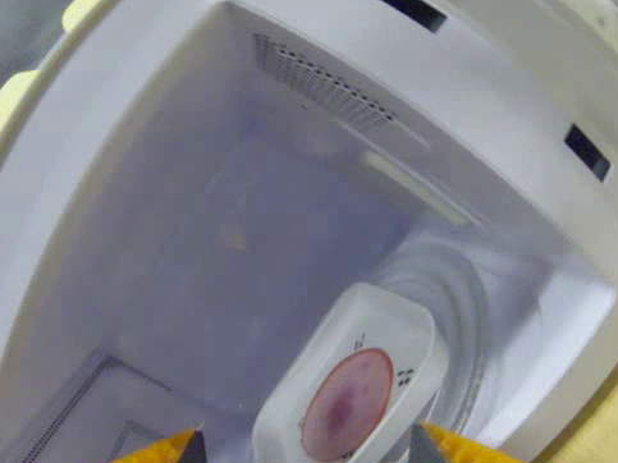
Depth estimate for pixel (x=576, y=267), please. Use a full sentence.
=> The distance between the lens and pixel (x=576, y=267) is 14.1 cm.
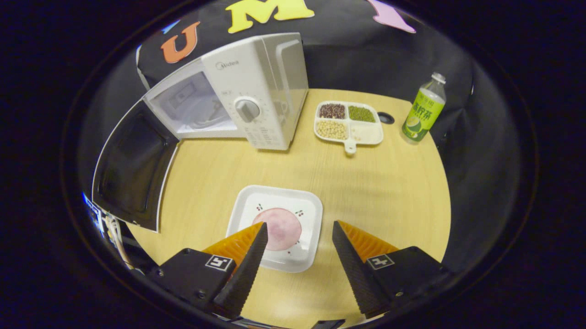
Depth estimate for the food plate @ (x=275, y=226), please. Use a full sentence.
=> The distance between the lens and the food plate @ (x=275, y=226) is 21.5 cm.
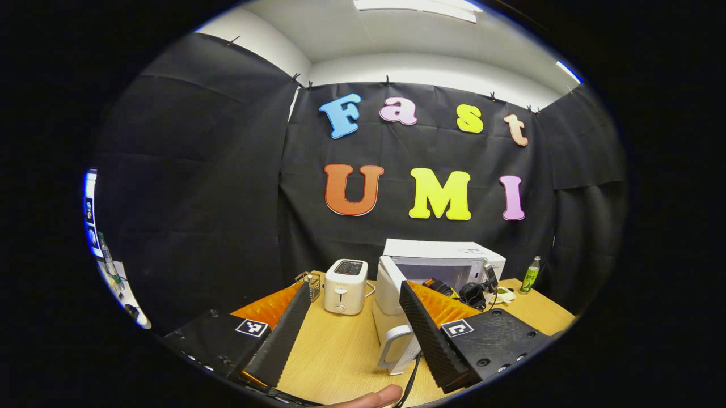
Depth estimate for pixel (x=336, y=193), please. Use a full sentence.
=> The distance between the lens and pixel (x=336, y=193) is 94.6 cm.
